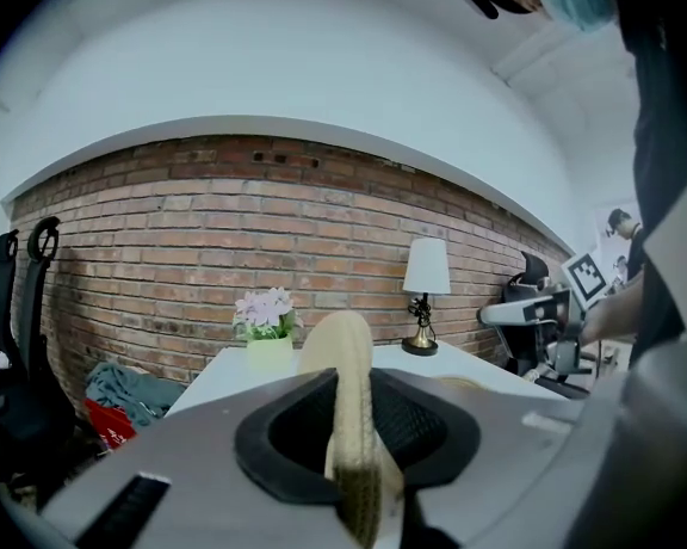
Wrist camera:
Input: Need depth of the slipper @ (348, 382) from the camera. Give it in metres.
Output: 0.098
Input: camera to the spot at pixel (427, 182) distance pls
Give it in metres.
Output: 0.693
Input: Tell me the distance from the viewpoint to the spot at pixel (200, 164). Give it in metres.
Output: 0.479
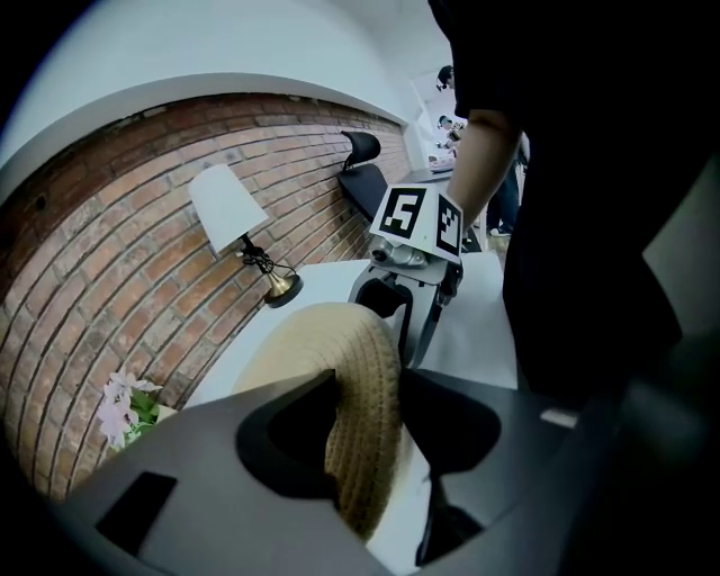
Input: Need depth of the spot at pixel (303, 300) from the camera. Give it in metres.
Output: 0.438
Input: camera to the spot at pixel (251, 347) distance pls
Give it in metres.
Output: 0.367
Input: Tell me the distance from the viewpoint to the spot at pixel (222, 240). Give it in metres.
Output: 0.311
